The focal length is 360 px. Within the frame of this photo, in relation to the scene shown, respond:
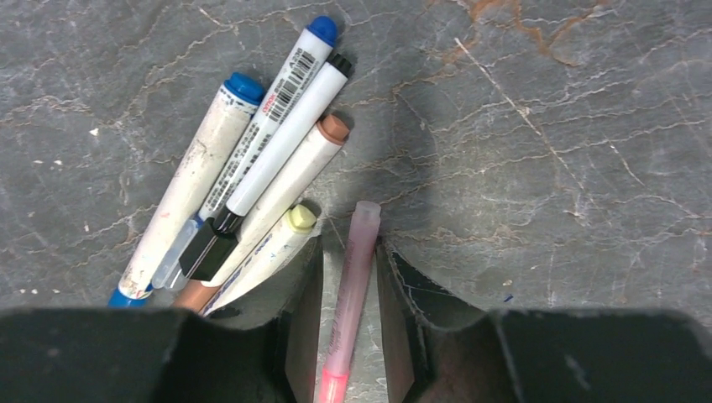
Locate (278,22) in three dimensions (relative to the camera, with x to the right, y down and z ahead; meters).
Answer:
(-0.028, -0.067, 0.135)

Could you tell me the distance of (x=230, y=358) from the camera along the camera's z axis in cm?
4.5

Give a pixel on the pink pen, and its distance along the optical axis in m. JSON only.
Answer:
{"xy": [353, 294], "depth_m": 0.153}

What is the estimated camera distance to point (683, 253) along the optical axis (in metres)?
0.136

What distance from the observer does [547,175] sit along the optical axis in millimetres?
135

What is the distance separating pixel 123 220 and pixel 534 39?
0.188 m

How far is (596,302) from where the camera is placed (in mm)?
146

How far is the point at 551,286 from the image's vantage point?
14.7cm

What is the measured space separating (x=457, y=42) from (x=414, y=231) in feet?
0.238

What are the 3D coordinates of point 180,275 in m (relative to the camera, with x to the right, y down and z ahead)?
(-0.079, 0.033, 0.165)

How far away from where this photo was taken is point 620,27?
0.119m

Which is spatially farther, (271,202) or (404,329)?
(271,202)

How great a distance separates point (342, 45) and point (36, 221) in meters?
0.172

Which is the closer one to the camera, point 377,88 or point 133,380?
point 133,380

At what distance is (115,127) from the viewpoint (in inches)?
6.17

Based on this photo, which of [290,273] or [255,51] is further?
[255,51]

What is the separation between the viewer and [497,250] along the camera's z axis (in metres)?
0.146

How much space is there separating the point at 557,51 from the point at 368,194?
84 millimetres
